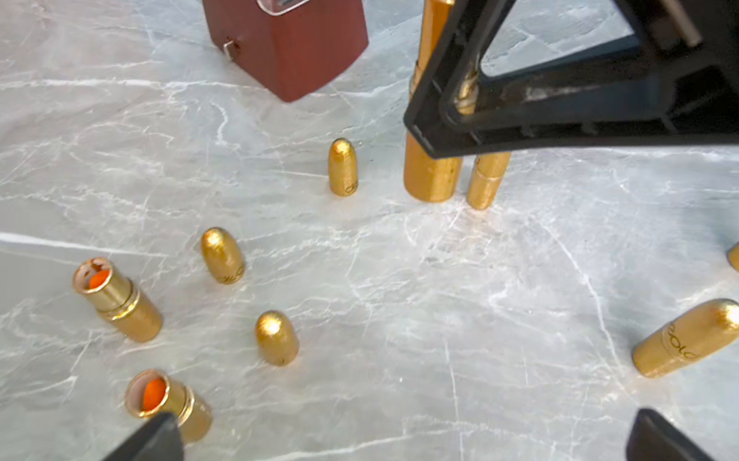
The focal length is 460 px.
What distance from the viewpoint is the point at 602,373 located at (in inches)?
9.83

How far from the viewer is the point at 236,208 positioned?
0.979 feet

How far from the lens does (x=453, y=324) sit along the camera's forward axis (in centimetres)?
26.3

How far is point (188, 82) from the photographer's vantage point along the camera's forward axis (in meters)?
0.351

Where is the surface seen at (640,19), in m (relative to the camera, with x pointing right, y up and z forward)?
(0.049, 0.035, 0.074)

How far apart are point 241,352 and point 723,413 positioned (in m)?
0.257

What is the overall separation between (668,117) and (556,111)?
2.4 cm

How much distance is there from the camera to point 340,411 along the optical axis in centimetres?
24.4

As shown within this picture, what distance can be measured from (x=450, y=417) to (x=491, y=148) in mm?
167

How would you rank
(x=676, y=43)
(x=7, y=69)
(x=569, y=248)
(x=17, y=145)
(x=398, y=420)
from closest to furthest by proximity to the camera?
(x=676, y=43) → (x=398, y=420) → (x=569, y=248) → (x=17, y=145) → (x=7, y=69)

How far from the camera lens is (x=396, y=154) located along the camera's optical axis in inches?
12.54

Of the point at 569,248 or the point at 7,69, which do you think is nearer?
the point at 569,248

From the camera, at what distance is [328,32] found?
0.325m

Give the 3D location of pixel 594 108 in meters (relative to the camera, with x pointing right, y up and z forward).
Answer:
(0.047, 0.024, 0.090)

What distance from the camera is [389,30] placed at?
0.382 meters

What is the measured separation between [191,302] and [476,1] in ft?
0.758

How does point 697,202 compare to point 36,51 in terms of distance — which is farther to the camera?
point 36,51

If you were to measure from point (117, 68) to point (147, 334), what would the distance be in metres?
0.211

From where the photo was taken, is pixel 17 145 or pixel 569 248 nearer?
pixel 569 248

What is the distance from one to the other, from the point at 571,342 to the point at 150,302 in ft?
0.746

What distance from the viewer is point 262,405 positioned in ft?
0.807

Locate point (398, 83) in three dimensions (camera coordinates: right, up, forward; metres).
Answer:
(0.024, 0.110, 0.351)

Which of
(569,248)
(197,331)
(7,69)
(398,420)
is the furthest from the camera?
(7,69)
